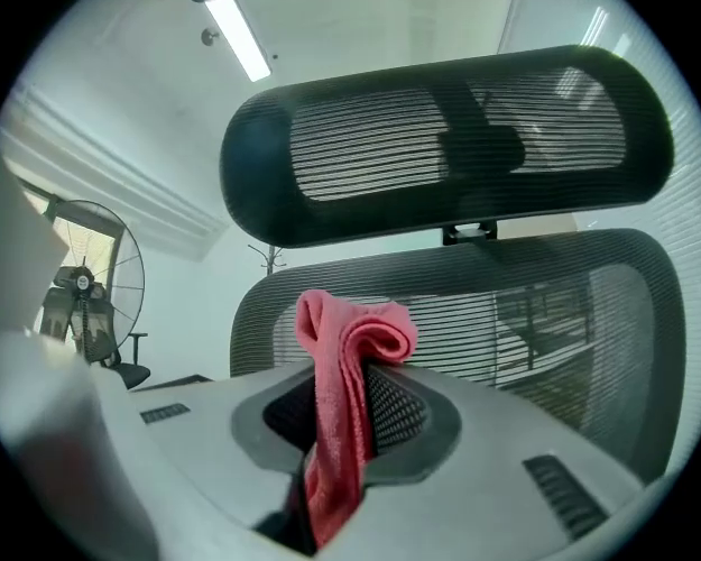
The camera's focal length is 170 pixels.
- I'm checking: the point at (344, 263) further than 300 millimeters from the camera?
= No
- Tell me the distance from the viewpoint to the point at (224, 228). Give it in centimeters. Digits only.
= 182.7
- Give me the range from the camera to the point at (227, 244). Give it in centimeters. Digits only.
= 176.1
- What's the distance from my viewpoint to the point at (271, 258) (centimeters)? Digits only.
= 139.0
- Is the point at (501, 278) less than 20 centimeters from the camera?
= Yes
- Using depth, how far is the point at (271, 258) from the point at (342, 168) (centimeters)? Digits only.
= 146.3
